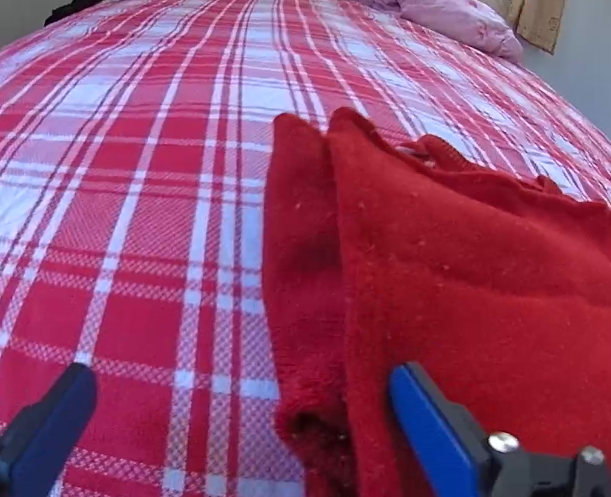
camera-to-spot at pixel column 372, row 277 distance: 13 cm
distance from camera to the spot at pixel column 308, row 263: 15 cm
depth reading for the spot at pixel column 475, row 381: 12 cm
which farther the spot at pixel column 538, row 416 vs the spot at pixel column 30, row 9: the spot at pixel column 30, row 9
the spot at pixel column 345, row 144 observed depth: 18 cm
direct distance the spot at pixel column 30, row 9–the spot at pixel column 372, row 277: 203 cm
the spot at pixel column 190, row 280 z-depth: 16 cm
